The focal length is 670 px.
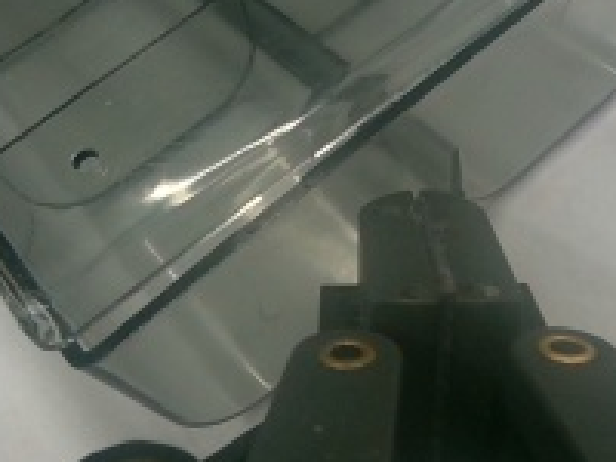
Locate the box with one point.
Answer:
[223,23]

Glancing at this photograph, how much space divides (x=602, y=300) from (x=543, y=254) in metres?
0.013

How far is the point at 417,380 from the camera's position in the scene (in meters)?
0.077

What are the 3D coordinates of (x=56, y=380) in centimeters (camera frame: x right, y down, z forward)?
(-4.8, 2.9, 13.2)

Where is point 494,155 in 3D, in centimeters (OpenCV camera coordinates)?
(3.4, -1.4, 12.1)

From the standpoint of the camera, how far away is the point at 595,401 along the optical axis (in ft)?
0.198

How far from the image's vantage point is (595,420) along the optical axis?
0.058 meters

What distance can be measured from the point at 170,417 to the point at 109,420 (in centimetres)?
1.5

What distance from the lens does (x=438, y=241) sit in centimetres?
8.9

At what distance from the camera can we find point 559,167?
128 mm

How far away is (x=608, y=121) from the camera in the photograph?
131 mm

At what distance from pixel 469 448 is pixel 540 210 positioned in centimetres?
6.0

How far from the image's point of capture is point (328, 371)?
0.069m

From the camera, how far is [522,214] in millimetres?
125
